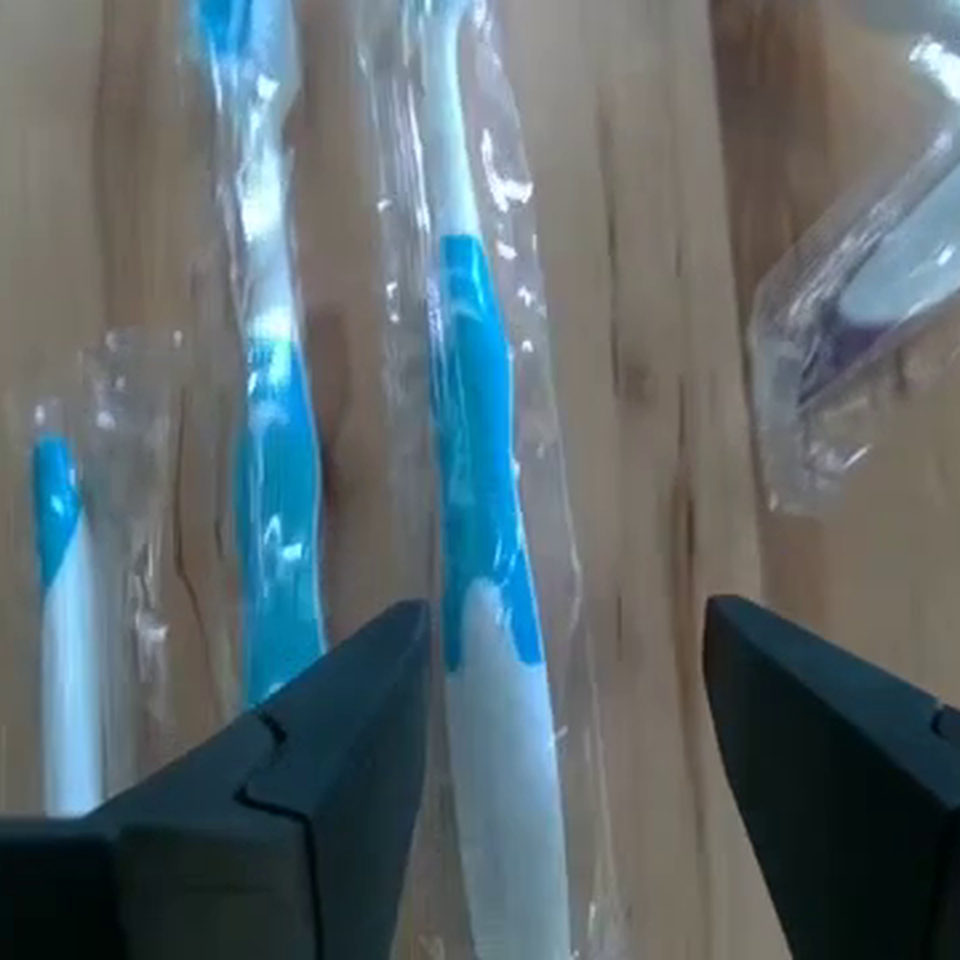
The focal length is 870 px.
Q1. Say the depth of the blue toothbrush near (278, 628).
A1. 11.5cm

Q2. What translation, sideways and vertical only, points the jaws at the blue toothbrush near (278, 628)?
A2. left by 4.0cm; down by 0.3cm

